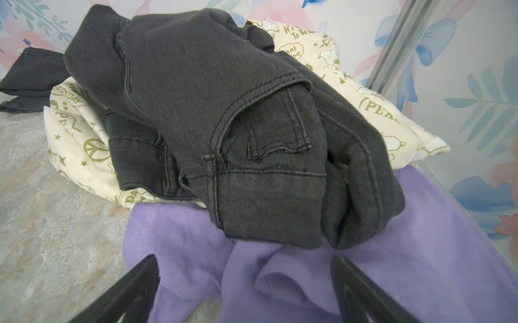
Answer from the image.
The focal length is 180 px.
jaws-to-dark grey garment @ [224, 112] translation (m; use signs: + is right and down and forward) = (-0.015, -0.055, 0.083)
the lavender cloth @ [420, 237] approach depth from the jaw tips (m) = 0.038
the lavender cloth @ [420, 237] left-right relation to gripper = right
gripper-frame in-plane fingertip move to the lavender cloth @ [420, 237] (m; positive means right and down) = (0.137, 0.026)
